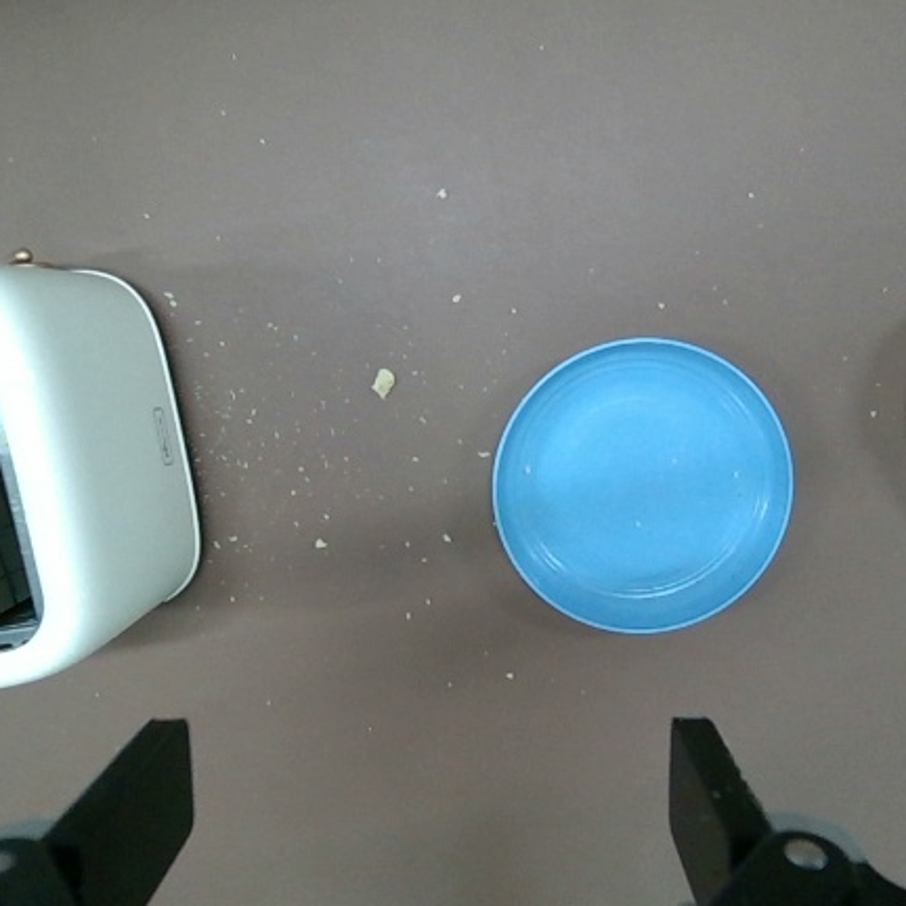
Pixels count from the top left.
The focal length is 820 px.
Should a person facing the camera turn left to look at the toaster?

no

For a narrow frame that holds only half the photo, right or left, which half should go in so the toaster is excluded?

right

